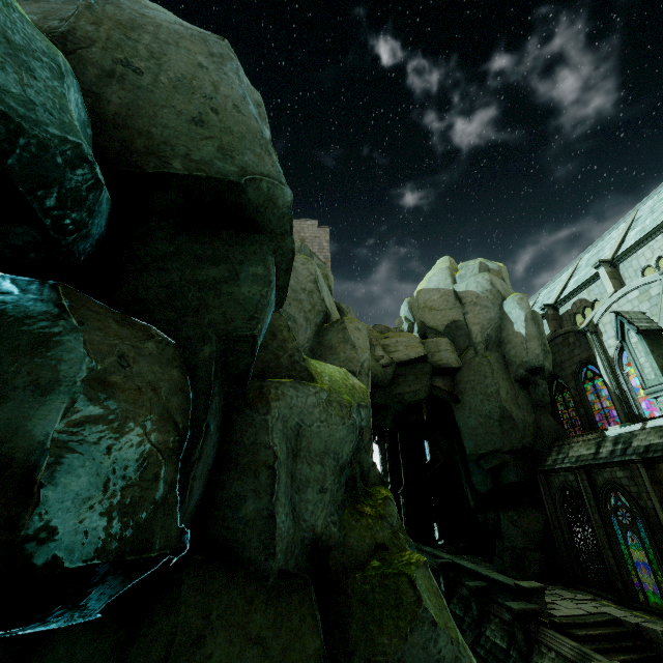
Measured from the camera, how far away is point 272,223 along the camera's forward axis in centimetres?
572

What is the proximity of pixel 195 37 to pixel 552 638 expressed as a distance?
69.8 ft

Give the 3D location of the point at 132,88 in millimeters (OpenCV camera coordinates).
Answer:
(-2679, -3263, 4453)

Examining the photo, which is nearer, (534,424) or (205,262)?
(205,262)

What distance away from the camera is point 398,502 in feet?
122

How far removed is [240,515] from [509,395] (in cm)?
2078

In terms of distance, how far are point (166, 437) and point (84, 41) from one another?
204 inches

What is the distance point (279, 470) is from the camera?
499 centimetres

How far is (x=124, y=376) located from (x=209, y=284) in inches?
77.0

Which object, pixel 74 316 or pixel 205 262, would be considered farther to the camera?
pixel 205 262

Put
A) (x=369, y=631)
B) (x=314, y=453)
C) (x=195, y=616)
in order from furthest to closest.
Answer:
(x=314, y=453)
(x=369, y=631)
(x=195, y=616)

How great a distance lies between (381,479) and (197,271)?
22.3 feet

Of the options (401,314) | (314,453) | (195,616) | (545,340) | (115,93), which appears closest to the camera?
(195,616)

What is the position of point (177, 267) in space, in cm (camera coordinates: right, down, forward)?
(-222, -92, 479)

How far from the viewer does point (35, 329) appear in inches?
126

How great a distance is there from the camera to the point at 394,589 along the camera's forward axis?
499 cm

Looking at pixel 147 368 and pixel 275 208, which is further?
pixel 275 208

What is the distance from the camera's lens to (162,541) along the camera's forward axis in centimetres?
367

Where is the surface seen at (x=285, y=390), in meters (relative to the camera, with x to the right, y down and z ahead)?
(-0.82, 1.04, 5.88)

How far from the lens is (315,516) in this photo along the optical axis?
5672 millimetres

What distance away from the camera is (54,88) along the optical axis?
10.6 ft

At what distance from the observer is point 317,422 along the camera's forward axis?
6090 mm

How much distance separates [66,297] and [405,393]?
2122 cm
